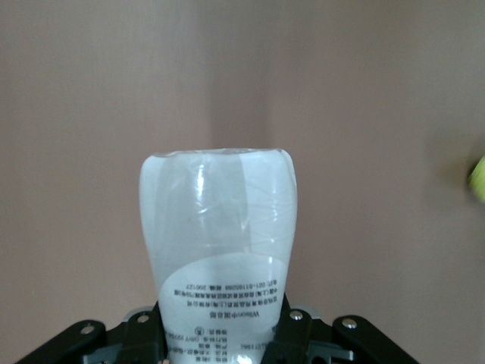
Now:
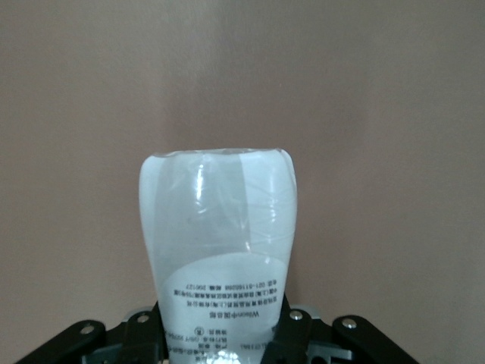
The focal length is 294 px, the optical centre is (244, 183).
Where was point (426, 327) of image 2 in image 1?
out of view
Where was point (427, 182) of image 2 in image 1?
[339, 301]
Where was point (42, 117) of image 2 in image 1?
[89, 297]
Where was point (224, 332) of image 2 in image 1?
moved
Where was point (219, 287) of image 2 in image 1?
moved
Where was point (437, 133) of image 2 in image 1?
[341, 272]
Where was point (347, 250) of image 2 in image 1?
hidden
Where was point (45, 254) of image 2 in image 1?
out of view
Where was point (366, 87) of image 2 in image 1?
[294, 253]
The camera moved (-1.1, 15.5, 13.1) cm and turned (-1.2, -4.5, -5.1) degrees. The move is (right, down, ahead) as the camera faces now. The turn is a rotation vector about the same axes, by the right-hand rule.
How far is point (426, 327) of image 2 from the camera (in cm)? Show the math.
In image 1: out of view, so can't triangulate
Estimated depth ≈ 25.3 cm
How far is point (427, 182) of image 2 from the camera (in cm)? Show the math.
In image 1: (339, 301)
Lens distortion: small
With the camera's turn undone = (339, 301) rotated by (1.2, 4.5, 5.1) degrees = (353, 306)
Parallax in y = 306 - 182 = 124 px
Pixels from centre = 306 - 183 = 123 px
Depth = (focal length · move down - pixels from centre · move ahead) / parallax = (294 · 15.5 - 123 · 13.1) / 124 = (4557 - 1611.3) / 124 = 2945.7 / 124 = 23.8 cm
